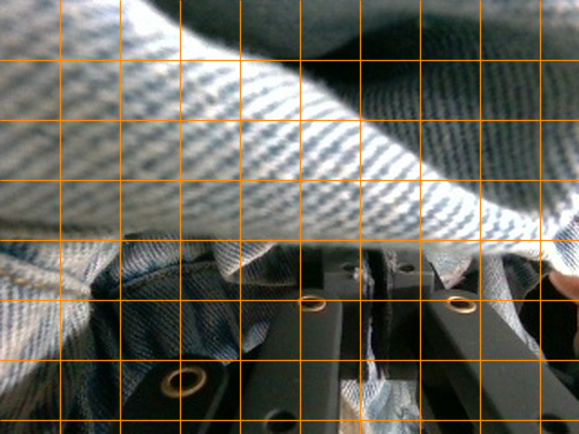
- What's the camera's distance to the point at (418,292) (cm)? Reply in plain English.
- The point at (418,292) sits 7.8 cm from the camera.
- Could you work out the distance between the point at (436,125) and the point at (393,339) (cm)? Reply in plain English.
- The actual distance between the point at (436,125) and the point at (393,339) is close to 4.8 cm.
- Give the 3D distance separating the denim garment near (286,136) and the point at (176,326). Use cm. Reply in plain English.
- The Euclidean distance from the denim garment near (286,136) to the point at (176,326) measures 5.7 cm.
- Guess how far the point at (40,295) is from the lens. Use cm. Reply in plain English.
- In this image, the depth of the point at (40,295) is roughly 7.0 cm.
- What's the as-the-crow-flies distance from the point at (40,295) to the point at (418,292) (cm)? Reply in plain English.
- distance from the point at (40,295) to the point at (418,292) is roughly 6.9 cm
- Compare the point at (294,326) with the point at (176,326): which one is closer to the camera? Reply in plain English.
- Looking at the point at (294,326) and the point at (176,326), what sits nearer the lens is the point at (294,326).
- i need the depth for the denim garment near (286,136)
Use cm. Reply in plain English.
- Along the camera's viewing axis, the denim garment near (286,136) is 5.5 cm out.
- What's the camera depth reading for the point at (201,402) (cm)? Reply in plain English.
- The distance between the lens and the point at (201,402) is 5.4 cm.
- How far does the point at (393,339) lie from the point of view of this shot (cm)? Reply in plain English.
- From the lens, the point at (393,339) is about 8.0 cm away.
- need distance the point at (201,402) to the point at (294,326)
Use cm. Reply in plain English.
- From the point at (201,402) to the point at (294,326) it is 2.0 cm.
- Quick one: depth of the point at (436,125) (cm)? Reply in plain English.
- In camera coordinates, the point at (436,125) has a depth of 8.5 cm.
